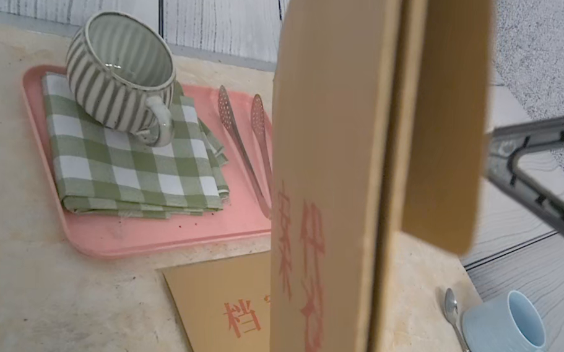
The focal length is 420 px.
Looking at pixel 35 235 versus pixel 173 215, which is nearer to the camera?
pixel 35 235

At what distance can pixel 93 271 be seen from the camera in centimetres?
38.1

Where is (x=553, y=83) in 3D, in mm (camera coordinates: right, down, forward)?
(441, -135, 687)

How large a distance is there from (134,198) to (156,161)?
6.3 centimetres

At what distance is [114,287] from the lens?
38.2cm

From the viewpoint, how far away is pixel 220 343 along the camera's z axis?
39.6 cm

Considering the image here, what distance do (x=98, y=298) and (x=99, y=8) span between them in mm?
358

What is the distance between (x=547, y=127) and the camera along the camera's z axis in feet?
0.509

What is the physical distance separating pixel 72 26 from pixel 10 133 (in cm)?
18.7

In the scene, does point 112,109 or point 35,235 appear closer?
point 35,235

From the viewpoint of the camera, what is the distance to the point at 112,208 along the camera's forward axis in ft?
1.360

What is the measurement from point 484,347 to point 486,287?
18.1 centimetres

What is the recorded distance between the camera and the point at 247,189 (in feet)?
1.789

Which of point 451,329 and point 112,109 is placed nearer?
point 112,109

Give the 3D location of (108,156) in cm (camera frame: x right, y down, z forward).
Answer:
(-17.5, -1.3, 44.7)

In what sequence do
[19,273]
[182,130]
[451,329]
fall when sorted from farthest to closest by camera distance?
1. [451,329]
2. [182,130]
3. [19,273]

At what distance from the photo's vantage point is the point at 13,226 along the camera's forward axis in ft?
1.220

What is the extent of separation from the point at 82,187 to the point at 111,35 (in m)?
0.153

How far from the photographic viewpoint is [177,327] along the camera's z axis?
0.389 meters

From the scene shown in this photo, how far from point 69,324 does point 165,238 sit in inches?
4.88

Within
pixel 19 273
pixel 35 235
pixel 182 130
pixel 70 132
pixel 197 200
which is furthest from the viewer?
pixel 182 130

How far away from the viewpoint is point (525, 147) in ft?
0.522

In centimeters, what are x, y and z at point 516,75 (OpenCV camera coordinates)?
(40.3, -15.4, 73.2)
